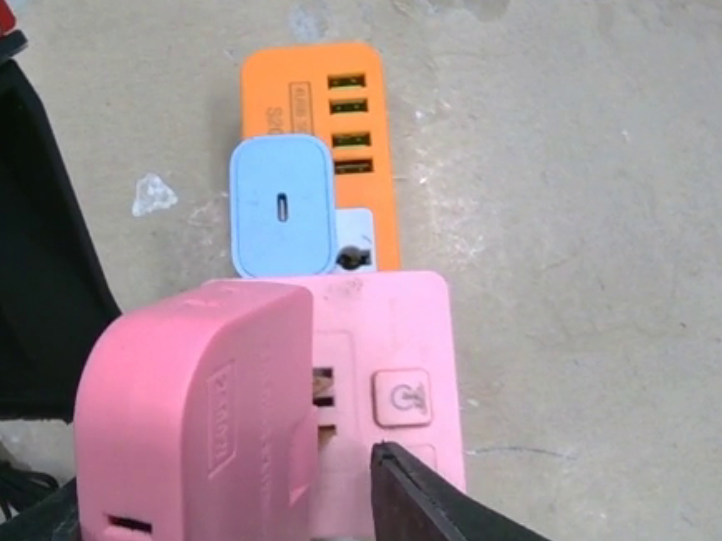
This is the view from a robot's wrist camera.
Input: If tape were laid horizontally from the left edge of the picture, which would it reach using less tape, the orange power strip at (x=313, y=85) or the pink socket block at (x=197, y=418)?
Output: the pink socket block
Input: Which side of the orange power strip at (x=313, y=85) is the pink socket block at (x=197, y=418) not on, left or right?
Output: right
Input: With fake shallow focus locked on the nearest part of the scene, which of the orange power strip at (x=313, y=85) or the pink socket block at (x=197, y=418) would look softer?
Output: the orange power strip
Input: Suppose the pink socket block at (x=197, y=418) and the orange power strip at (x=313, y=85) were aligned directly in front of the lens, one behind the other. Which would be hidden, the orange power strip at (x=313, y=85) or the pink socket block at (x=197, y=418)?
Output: the orange power strip
